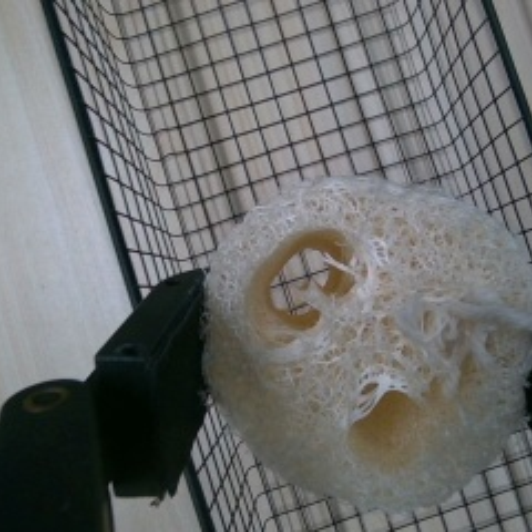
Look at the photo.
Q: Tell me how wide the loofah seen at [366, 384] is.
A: My estimate is 0.053 meters.
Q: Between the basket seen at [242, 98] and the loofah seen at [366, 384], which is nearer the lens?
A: That would be the loofah.
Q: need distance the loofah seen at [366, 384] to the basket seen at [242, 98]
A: Close to 0.204 meters.
